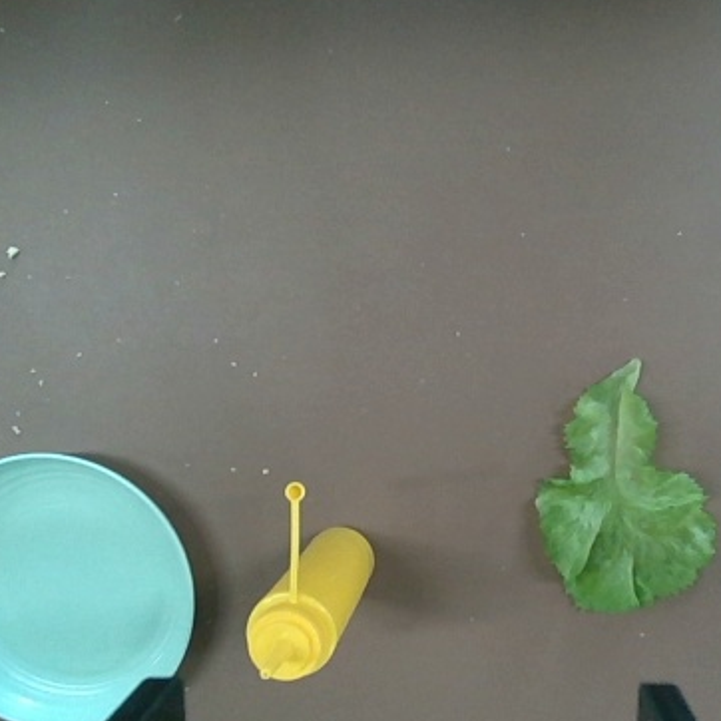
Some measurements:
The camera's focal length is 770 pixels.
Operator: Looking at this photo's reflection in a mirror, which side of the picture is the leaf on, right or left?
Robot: Left
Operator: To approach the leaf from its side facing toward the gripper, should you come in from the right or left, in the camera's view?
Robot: Left
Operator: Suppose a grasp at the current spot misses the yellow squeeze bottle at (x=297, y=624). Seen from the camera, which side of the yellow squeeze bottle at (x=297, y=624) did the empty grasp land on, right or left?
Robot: Right
